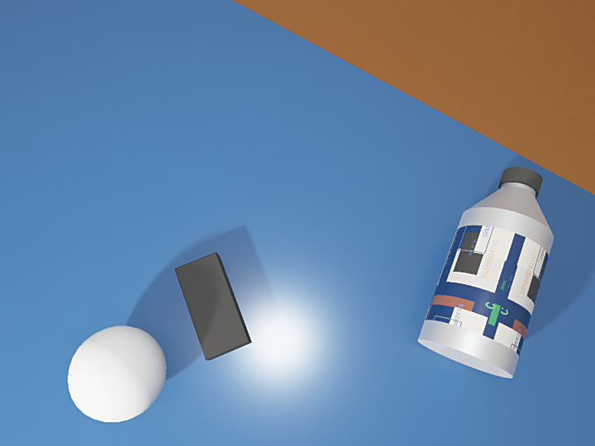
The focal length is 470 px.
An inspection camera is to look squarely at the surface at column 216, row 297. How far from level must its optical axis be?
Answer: ~90 degrees.
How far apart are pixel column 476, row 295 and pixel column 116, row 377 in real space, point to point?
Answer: ~24.9 centimetres.
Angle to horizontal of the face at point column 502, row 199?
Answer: ~48 degrees.
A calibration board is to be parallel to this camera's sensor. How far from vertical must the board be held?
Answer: ~74 degrees.
